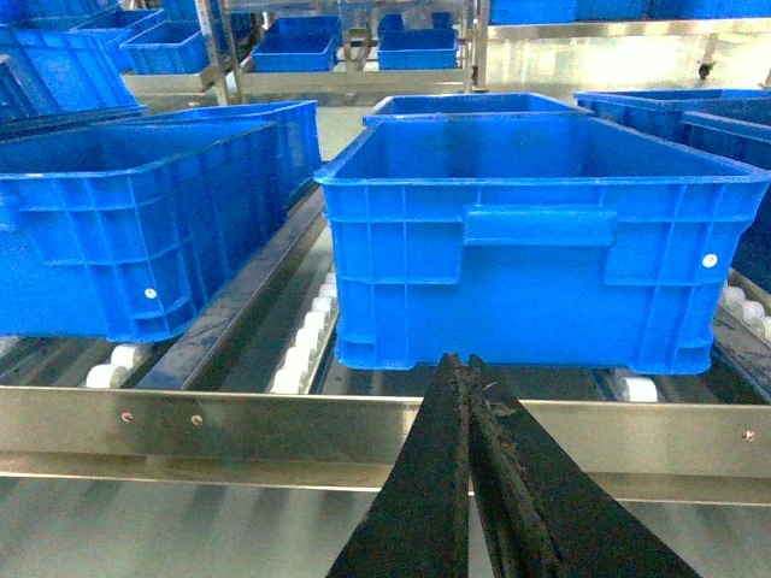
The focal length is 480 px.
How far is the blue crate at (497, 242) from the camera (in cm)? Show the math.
Actual size ≈ 29.2 cm
Edge pixels: (334, 240), (735, 246)
Apparent size = √((735 − 334)² + (246 − 240)²) = 401 px
Depth = focal length × actual size / apparent size = 480 × 29.2 / 401 = 35.0 cm
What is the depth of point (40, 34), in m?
0.941
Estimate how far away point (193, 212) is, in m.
0.489
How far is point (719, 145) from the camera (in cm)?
63.1
